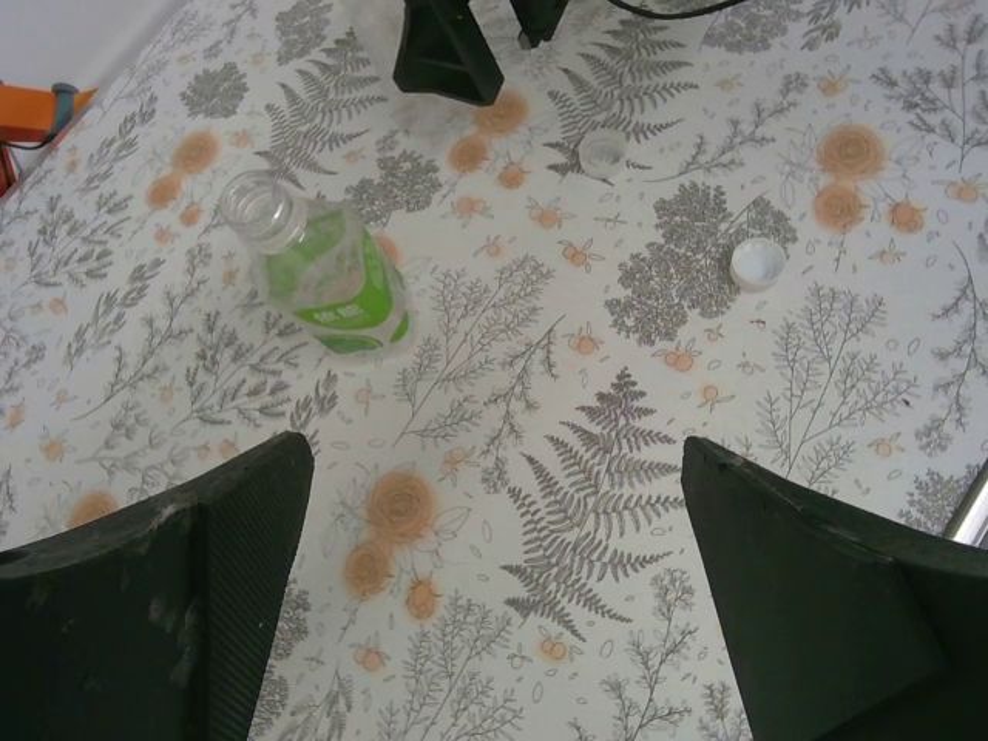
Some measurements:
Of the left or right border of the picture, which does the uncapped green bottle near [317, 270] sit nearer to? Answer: Left
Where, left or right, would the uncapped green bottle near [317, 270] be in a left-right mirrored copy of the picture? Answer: Right
